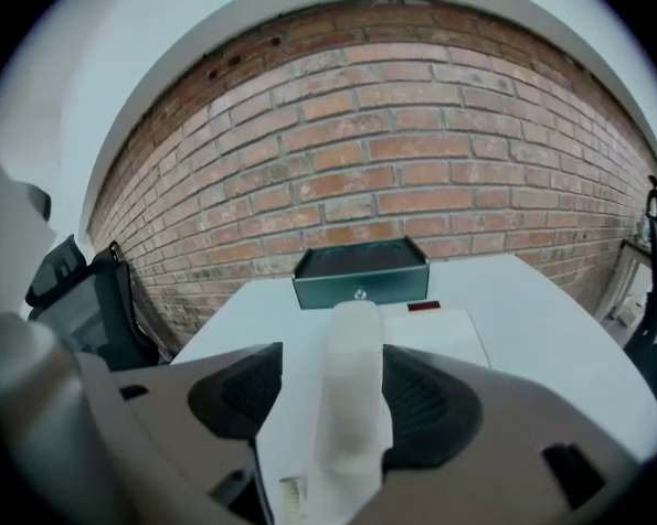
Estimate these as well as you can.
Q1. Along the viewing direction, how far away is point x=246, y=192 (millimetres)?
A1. 394 millimetres

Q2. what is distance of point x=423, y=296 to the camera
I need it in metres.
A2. 0.275 metres

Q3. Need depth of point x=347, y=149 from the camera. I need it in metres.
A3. 0.319 metres

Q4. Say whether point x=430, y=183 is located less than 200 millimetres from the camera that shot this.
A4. No

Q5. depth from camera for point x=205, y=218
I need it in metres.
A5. 0.448 metres

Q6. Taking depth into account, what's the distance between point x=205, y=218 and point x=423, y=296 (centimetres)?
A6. 61.4 centimetres

